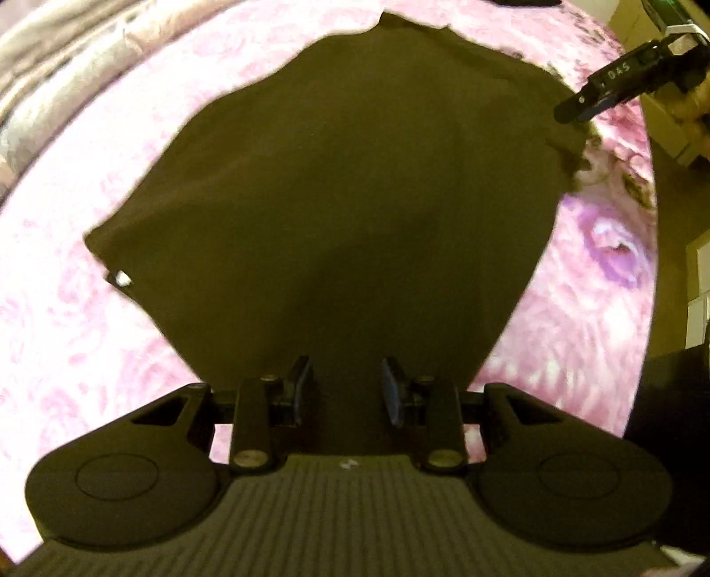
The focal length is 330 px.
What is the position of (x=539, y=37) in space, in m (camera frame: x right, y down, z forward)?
(0.345, -0.449, 0.403)

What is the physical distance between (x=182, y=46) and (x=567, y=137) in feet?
1.758

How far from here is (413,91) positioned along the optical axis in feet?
0.933

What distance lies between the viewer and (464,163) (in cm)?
24.5

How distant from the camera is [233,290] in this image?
204mm

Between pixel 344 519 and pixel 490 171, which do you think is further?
pixel 490 171

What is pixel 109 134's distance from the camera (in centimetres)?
29.1

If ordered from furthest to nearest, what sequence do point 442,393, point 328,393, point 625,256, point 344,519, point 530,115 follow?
point 530,115 → point 625,256 → point 328,393 → point 442,393 → point 344,519

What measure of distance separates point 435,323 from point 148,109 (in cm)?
38.9

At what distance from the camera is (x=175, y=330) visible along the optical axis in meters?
0.198

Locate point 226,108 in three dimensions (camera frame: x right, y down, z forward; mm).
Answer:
(-118, -169, 271)

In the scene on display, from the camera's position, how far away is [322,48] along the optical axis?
0.316 m

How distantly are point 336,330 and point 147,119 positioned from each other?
33.0cm

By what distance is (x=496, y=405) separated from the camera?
0.263ft

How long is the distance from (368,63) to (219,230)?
0.248 m

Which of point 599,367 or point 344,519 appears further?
point 599,367

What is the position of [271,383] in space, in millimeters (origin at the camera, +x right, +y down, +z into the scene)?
(-25, 32, 103)

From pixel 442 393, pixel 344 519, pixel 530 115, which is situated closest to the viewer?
pixel 344 519

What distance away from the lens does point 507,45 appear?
37.1 cm

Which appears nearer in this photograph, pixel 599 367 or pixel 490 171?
pixel 599 367

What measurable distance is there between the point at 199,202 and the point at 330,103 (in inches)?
5.86

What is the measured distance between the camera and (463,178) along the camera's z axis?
23.8cm

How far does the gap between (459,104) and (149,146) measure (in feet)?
1.035
